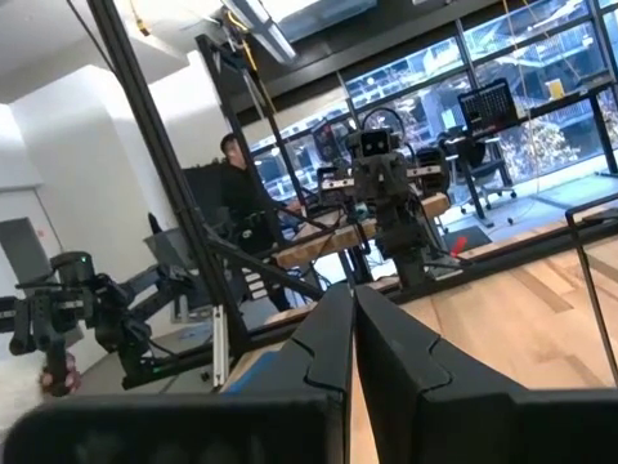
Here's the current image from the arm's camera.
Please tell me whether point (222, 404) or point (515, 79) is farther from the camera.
Of the two, point (222, 404) and point (515, 79), the farther is point (515, 79).

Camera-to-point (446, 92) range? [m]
The image puts point (446, 92) at a depth of 4.44 meters.

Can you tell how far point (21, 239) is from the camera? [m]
The distance between the lens and point (21, 239) is 3.95 meters.

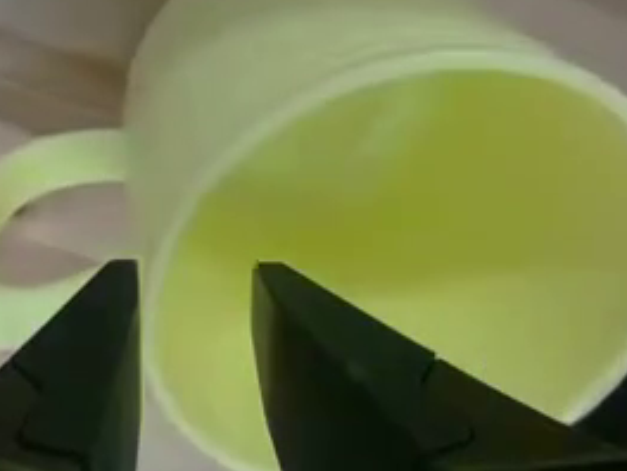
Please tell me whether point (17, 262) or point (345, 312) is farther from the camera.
Of the two, point (17, 262) and point (345, 312), the farther is point (17, 262).

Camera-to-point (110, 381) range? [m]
The image puts point (110, 381) at a depth of 0.07 meters.

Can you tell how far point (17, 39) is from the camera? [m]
The distance between the lens and point (17, 39) is 0.17 meters.

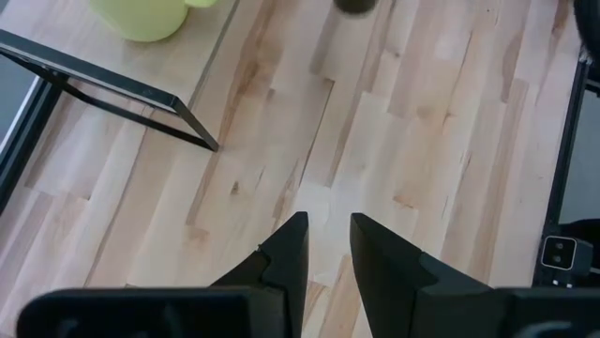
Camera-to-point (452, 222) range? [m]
The image puts point (452, 222) at a depth of 0.44 meters.

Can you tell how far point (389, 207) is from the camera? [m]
The distance between the lens and point (389, 207) is 0.43 meters.

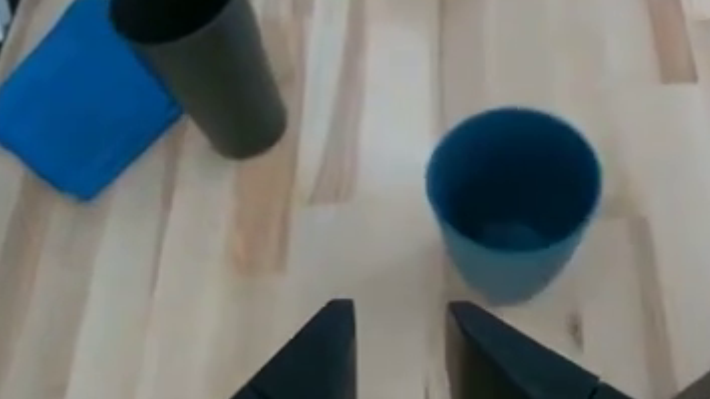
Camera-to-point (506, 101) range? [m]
The image puts point (506, 101) at a depth of 0.44 meters.

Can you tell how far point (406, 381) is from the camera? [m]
The distance between the lens and point (406, 381) is 0.37 meters.

